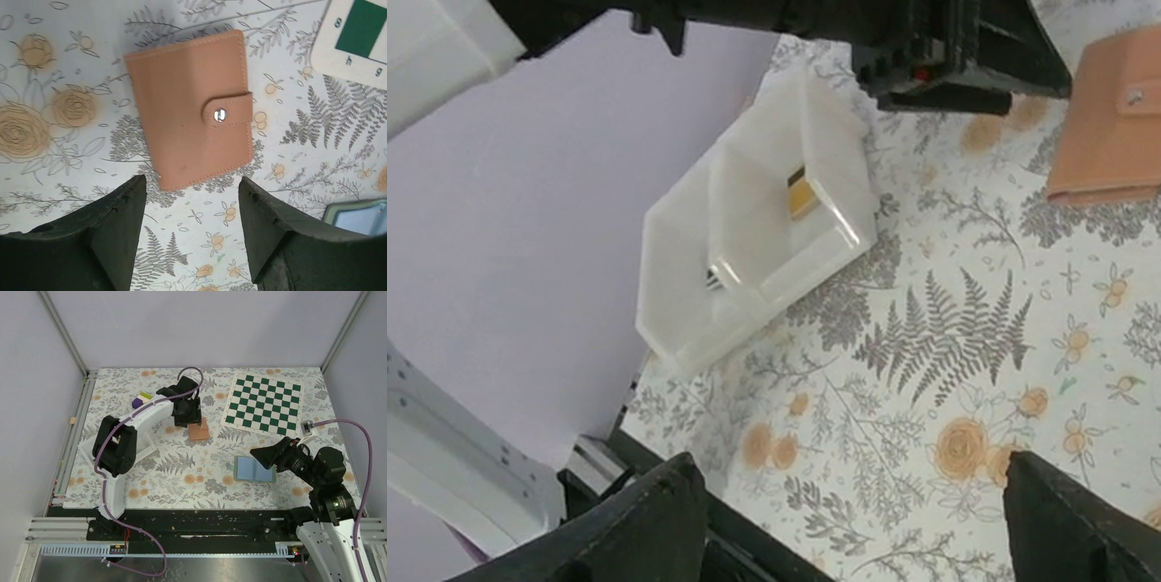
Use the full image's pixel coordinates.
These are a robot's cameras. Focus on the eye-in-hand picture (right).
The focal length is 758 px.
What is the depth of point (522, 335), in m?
0.830
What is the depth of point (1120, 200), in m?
0.442
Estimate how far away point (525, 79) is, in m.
0.782
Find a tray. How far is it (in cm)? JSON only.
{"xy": [757, 227], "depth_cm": 65.3}
